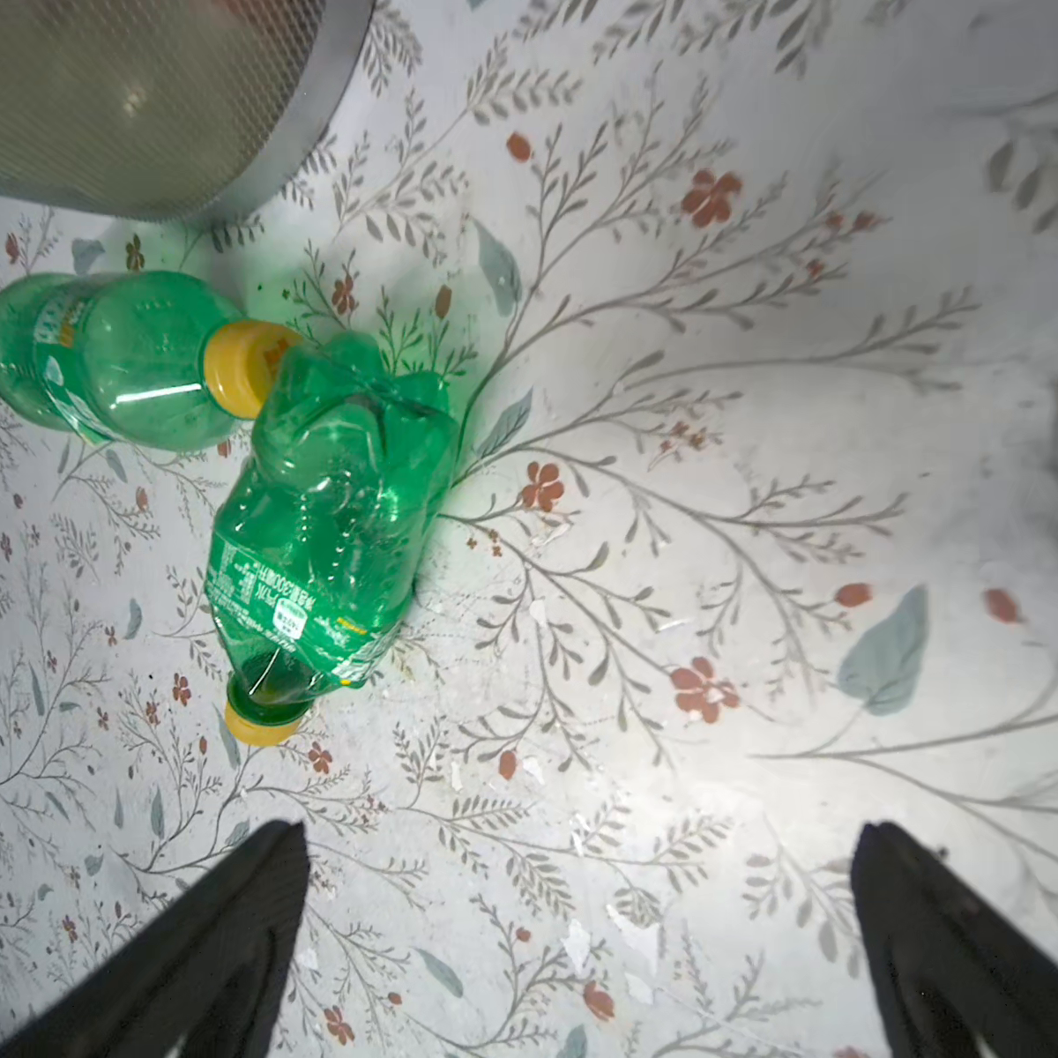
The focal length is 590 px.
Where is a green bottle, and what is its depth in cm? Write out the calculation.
Position in the image: (321, 523)
Opposite edges: (223, 505), (412, 583)
Span in pixels = √((412 - 223)² + (583 - 505)²) = 204 px
Physical span ≈ 6.3 cm
Distance = focal length · physical span / span in pixels = 590 · 6.3 / 204 = 18.2 cm
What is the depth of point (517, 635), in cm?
20.2
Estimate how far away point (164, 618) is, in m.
0.306
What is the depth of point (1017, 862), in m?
0.140
